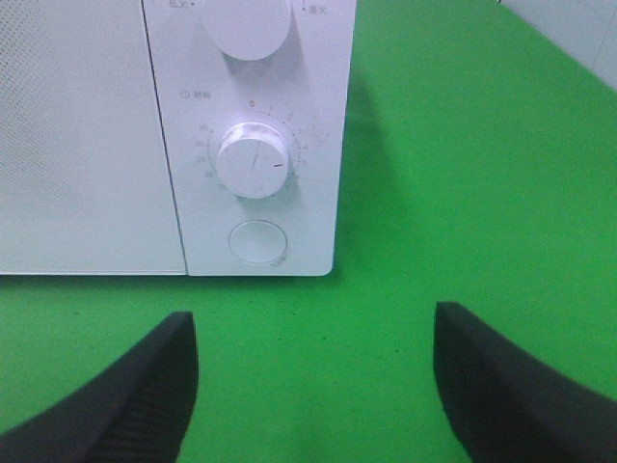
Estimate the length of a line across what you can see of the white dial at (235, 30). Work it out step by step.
Actual size: about 3.4 cm
Edge pixels: (207, 30), (288, 30)
Size in pixels = 288 - 207 = 81 px
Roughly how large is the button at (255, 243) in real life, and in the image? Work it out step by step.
Actual size: about 3.5 cm
Edge pixels: (229, 243), (286, 243)
Size in pixels = 286 - 229 = 57 px
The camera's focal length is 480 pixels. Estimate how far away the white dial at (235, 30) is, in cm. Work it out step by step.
Distance from the camera = focal length * actual size / size in pixels = 480 * 3.4 / 81 = 20.1 cm
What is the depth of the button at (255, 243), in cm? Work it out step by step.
Distance from the camera = focal length * actual size / size in pixels = 480 * 3.5 / 57 = 29.5 cm
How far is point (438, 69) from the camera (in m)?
0.66
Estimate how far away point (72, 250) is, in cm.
29.6
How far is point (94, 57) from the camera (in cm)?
22.5
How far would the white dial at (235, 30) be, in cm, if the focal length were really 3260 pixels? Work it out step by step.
Distance from the camera = focal length * actual size / size in pixels = 3260 * 3.4 / 81 = 136.8 cm
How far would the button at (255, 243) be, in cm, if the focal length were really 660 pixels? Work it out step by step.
Distance from the camera = focal length * actual size / size in pixels = 660 * 3.5 / 57 = 40.5 cm
